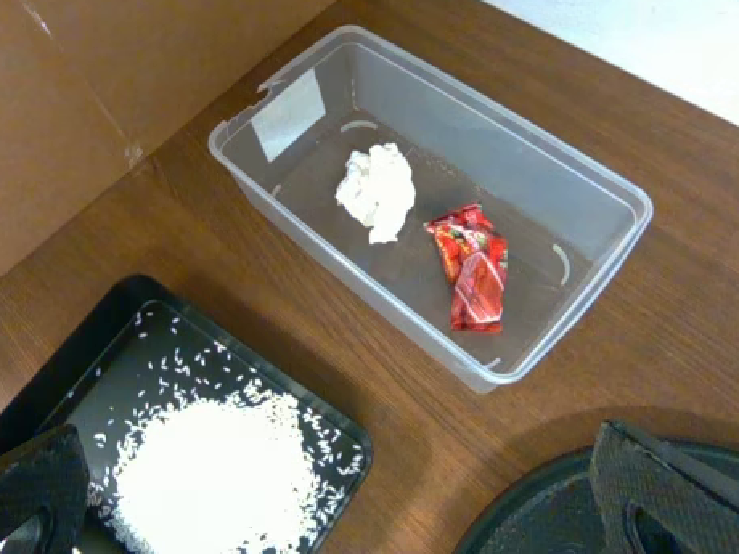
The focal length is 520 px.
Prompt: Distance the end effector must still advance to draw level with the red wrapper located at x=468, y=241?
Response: 13.2 inches

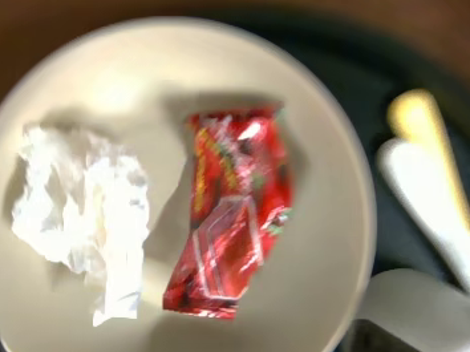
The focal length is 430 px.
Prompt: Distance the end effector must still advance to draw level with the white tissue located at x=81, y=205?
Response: 5.4 inches

